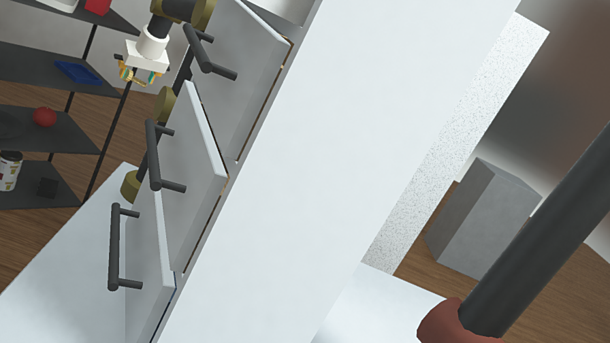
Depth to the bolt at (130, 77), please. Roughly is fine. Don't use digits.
One hundred seven centimetres.
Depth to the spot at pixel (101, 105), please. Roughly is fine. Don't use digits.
Two hundred seventy-two centimetres.
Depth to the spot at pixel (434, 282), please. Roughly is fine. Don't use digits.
Two hundred seventy-two centimetres.
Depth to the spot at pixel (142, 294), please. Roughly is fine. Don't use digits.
Fifty-one centimetres.
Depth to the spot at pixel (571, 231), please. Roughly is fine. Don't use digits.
Fifty-one centimetres.
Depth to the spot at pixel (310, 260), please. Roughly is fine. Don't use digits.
Forty-seven centimetres.
